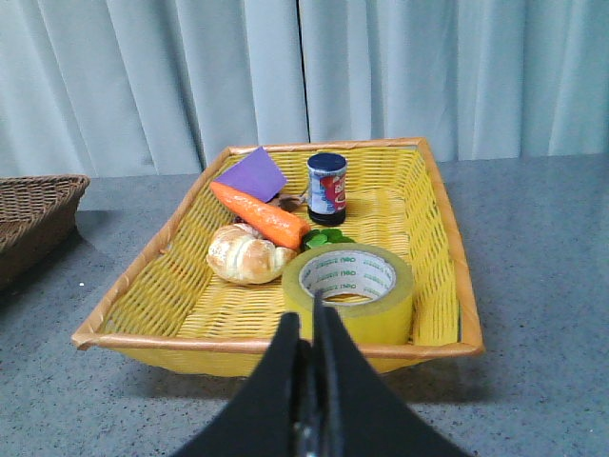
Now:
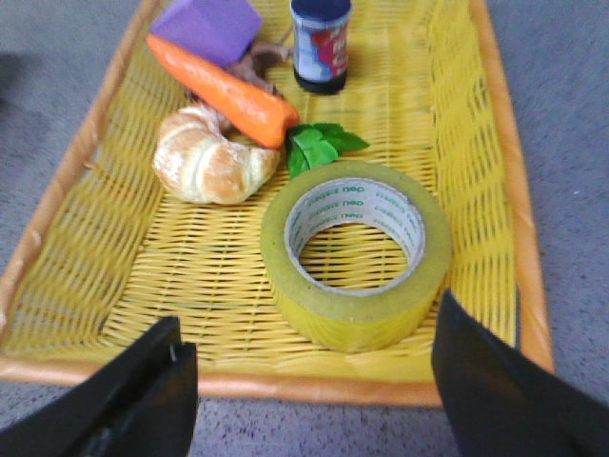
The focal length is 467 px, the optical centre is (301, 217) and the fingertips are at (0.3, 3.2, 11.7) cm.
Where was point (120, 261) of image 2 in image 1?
[176, 314]
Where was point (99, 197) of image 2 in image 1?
[166, 272]
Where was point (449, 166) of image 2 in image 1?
[418, 259]
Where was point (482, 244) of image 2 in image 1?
[438, 290]
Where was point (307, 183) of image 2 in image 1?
[316, 253]
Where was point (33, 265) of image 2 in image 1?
[123, 296]
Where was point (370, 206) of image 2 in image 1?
[360, 274]
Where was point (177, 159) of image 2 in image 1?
[225, 245]
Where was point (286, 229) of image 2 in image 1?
[301, 274]
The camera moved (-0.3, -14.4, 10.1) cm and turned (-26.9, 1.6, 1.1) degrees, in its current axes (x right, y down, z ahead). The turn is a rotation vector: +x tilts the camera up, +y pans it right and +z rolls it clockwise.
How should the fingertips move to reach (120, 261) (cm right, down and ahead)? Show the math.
Match in image 1: (176, 314)
Lens distortion: small
Without the rotation = (176, 314) rotated by (26.9, -1.6, -1.1) degrees = (160, 93)
Disparity in y = 93 − 261 = -168 px
Pixels from centre = 93 − 217 = -124 px
Depth = (focal length × move down − pixels from centre × move ahead) ÷ disparity = (467 × (-14.4) − (-124) × 10.1) ÷ (-168) = (-6724.8 − (-1252.4)) ÷ (-168) = -5472.4 ÷ (-168) = 32.6 cm
Right of the camera ≈ -12.5 cm
Down from the camera ≈ 3.0 cm
From the fingertips = (right, down, depth) − fingertips = (-12.5, 3.0, 32.6) − (0.3, 3.2, 11.7) = (-12.8, -0.2, 20.9) cm
Between the fingers? no
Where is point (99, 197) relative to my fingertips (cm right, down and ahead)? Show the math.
Match in image 1: (166, 272)
Lens distortion: small
Without the rotation = (166, 272) rotated by (26.9, -1.6, -1.1) degrees = (142, 48)
Disparity in y = 48 − 197 = -149 px
Pixels from centre = 48 − 217 = -169 px
Depth = (focal length × move down − pixels from centre × move ahead) ÷ disparity = (467 × (-14.4) − (-169) × 10.1) ÷ (-149) = (-6724.8 − (-1706.9)) ÷ (-149) = -5017.9 ÷ (-149) = 33.7 cm
Right of the camera = (x − centre x) × depth ÷ focal length = (99 − 301) × 33.7 ÷ 467 = -14.6 cm
Down from the camera = (y − centre y) × depth ÷ focal length = (197 − 217) × 33.7 ÷ 467 = -1.4 cm
From the fingertips = (right, down, depth) − fingertips = (-14.6, -1.4, 33.7) − (0.3, 3.2, 11.7) = (-14.9, -4.6, 22.0) cm
Between the fingers? no
